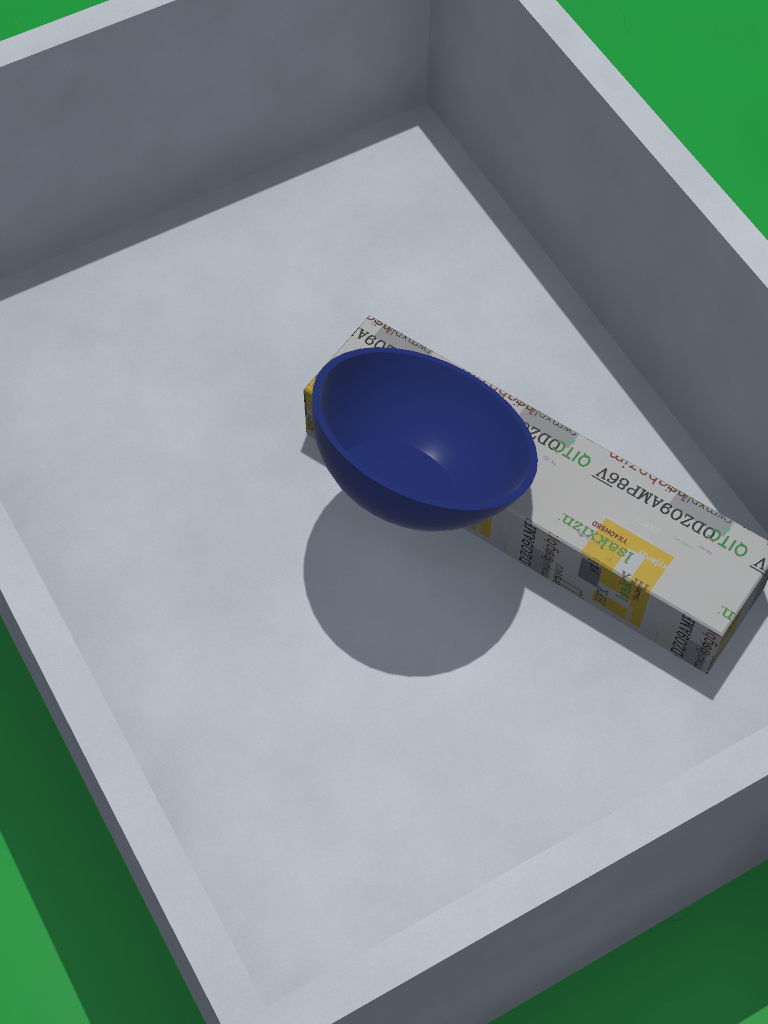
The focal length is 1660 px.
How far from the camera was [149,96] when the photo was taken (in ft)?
2.30

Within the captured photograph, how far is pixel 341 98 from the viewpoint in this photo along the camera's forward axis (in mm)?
765

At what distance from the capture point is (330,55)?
2.425 ft

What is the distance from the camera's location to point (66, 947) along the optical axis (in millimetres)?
592

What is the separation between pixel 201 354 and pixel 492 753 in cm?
22.2

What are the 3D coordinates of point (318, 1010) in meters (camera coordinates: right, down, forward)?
(-0.018, 0.139, 0.463)

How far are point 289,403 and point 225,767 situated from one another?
0.17m

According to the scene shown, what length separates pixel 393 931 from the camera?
59.2 centimetres

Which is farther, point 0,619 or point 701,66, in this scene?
point 701,66

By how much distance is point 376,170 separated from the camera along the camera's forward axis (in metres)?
0.78

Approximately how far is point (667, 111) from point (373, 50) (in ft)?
0.49

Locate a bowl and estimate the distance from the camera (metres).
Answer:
[419, 439], 0.654 metres

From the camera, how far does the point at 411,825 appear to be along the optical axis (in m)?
0.61

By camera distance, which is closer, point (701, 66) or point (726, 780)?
point (726, 780)

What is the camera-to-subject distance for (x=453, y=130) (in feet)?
2.57

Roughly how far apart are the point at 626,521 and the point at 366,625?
4.32 inches

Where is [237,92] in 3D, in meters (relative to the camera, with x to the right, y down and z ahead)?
(-0.064, -0.184, 0.727)

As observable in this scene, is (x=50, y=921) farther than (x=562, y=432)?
No
